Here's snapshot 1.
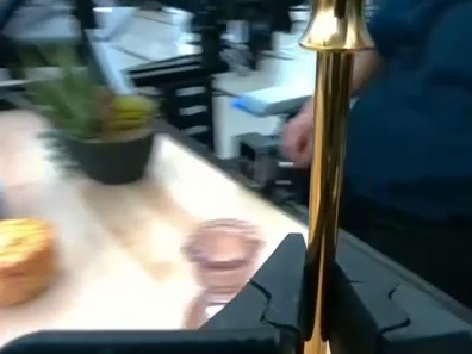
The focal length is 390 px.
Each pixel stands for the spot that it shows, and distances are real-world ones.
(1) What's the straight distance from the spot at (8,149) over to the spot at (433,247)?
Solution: 0.527 m
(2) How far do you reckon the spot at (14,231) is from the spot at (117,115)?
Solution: 0.152 m
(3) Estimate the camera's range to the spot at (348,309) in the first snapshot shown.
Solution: 0.072 m
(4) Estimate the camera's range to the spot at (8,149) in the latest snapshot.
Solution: 0.507 m
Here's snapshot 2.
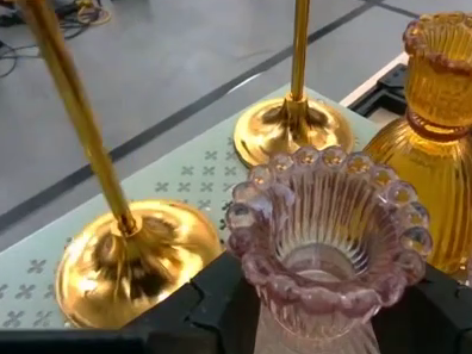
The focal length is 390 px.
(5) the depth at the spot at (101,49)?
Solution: 2.412 m
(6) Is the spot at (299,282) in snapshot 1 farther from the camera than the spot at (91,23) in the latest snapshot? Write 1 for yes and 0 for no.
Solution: 0
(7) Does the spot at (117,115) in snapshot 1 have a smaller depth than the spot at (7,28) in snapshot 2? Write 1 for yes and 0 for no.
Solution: 1
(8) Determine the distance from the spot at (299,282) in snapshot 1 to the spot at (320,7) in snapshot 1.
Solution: 0.050 m
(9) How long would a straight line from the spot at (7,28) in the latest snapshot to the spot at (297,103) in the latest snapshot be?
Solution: 2.993 m
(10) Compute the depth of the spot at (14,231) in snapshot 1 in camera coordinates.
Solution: 0.294 m
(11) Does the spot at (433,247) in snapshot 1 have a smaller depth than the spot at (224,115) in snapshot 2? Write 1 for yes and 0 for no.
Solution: 1
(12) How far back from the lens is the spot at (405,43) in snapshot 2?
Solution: 0.120 m
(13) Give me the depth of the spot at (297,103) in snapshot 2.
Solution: 0.208 m
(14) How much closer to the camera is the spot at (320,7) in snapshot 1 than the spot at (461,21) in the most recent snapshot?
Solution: 0.057 m
